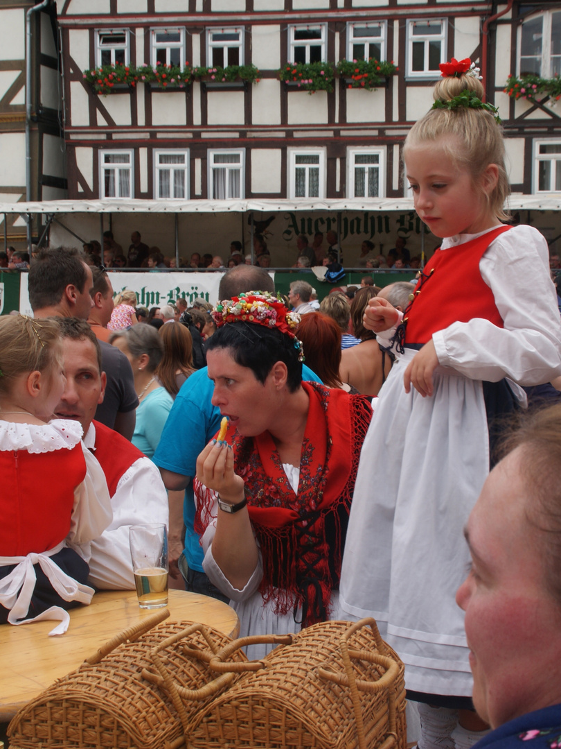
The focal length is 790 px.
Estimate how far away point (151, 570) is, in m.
2.172
